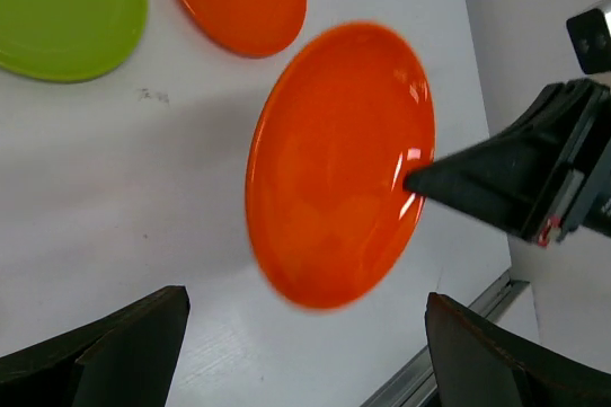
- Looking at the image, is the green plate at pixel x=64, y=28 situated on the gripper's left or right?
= left
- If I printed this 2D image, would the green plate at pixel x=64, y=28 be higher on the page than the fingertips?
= yes
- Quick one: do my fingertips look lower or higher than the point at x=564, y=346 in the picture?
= higher
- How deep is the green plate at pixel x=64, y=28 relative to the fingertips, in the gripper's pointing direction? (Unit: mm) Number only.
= 234
